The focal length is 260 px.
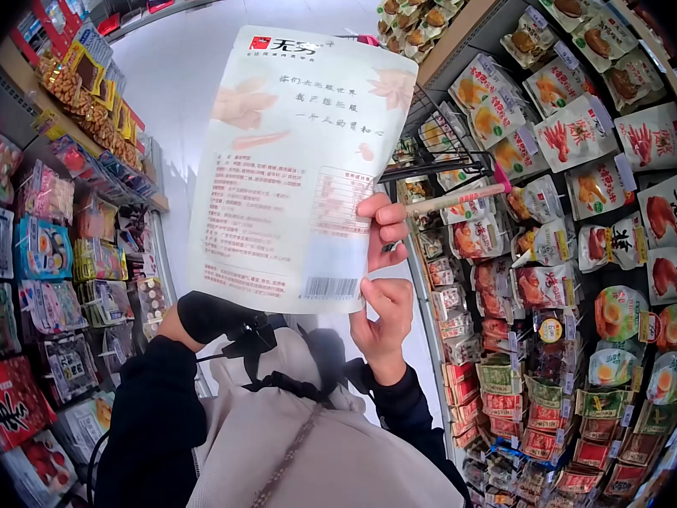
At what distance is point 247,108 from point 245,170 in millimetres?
54

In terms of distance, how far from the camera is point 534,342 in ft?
2.974

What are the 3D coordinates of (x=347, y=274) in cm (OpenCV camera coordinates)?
(0.7, 1.6, 21.2)

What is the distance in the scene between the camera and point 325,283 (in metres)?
0.208

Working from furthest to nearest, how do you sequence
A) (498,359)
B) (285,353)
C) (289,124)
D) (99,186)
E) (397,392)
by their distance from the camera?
(498,359) → (99,186) → (285,353) → (397,392) → (289,124)

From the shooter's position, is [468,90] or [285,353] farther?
[468,90]

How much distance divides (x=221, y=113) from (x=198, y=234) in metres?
0.106

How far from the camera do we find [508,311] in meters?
0.835

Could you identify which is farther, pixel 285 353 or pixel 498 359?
pixel 498 359

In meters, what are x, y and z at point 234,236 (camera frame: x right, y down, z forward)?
(-0.082, -0.014, 0.195)

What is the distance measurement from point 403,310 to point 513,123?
85.4 cm

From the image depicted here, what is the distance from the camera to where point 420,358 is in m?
1.548

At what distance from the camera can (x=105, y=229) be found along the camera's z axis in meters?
0.701

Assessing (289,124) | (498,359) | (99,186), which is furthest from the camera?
(498,359)

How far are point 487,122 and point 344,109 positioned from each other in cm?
88.1

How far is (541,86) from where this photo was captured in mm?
541

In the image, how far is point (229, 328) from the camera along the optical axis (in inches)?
10.92

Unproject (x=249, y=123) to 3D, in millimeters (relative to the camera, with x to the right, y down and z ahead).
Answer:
(-71, -104, 181)

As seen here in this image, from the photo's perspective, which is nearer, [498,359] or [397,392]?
[397,392]

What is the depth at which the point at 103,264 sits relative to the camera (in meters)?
0.677

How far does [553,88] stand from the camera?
0.505 meters

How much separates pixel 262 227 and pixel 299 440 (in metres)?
0.217

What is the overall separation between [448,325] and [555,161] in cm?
105.4
